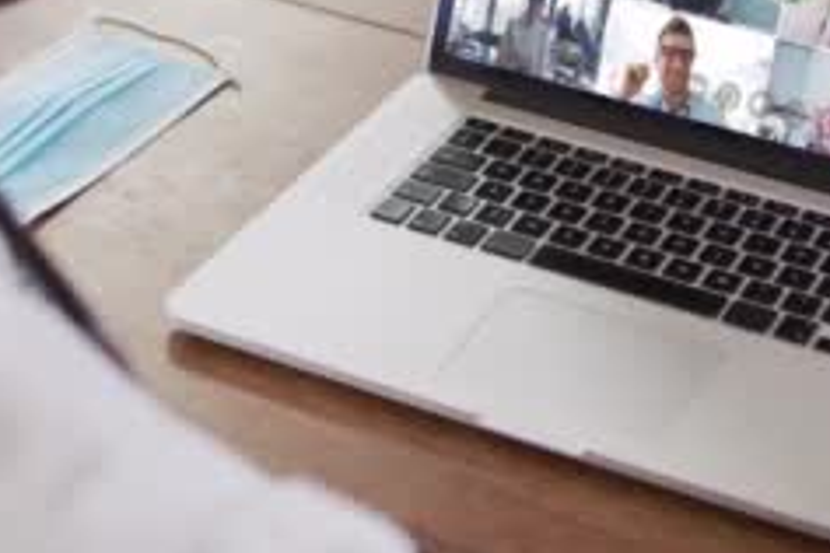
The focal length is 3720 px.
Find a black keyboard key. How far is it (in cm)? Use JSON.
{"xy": [628, 281], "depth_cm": 165.6}
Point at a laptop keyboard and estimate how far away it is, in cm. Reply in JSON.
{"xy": [695, 246], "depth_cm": 168.6}
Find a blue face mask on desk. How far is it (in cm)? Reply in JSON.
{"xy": [78, 117], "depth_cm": 177.9}
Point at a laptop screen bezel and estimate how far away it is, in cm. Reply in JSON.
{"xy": [772, 152], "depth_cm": 174.0}
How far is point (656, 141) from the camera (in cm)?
175.6
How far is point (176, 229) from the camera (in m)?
1.701
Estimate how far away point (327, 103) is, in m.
1.801
